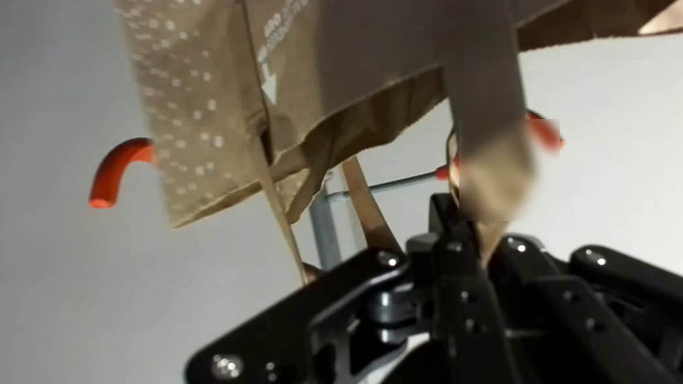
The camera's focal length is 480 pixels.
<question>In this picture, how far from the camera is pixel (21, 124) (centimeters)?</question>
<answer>Roughly 102.5 centimeters.</answer>
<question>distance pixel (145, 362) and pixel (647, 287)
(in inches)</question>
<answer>Somewhere around 39.7 inches.</answer>
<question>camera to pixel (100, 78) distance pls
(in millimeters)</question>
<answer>Around 972 millimeters.</answer>
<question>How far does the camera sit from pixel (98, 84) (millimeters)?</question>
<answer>The camera is 973 millimeters from pixel (98, 84).</answer>
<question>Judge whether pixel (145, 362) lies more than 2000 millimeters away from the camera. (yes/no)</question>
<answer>No.</answer>
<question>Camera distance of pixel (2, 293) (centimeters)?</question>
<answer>Maybe 104.5 centimeters.</answer>
